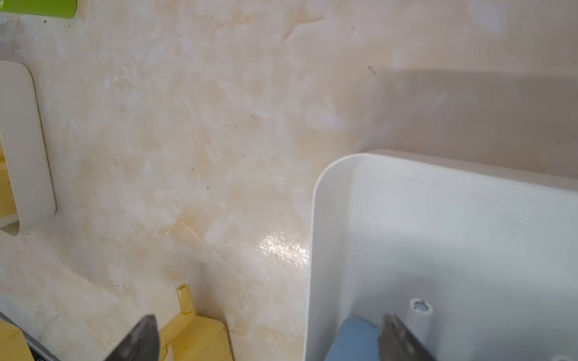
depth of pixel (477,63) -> Measured from the camera, pixel (477,63) is 6 in away.
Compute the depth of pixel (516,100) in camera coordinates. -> Pixel (516,100) has a depth from the camera of 6 in.
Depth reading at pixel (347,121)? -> Pixel (347,121) sits 7 in from the camera.
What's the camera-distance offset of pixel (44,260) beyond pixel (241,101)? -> The offset in depth of pixel (44,260) relative to pixel (241,101) is 8 in.
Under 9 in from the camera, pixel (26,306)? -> no
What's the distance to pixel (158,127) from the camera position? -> The estimated depth of pixel (158,127) from the camera is 10 in.
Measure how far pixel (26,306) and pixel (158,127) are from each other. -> From pixel (26,306) to pixel (158,127) it is 17 in.
